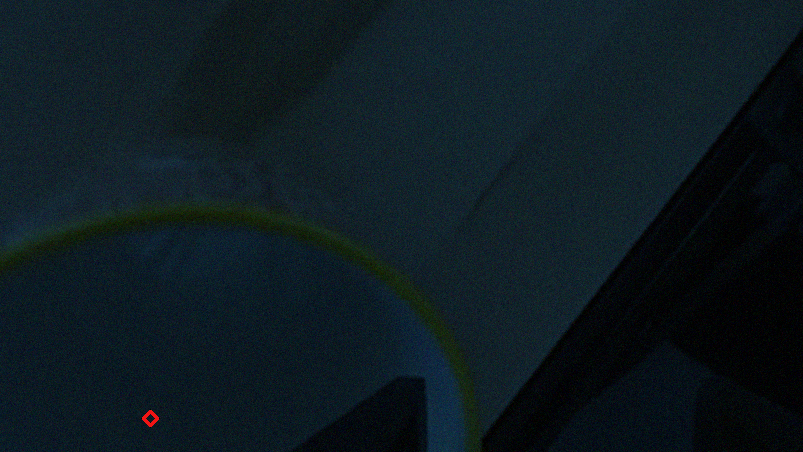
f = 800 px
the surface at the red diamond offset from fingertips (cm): 10.3 to the left, 5.2 down and 8.9 forward
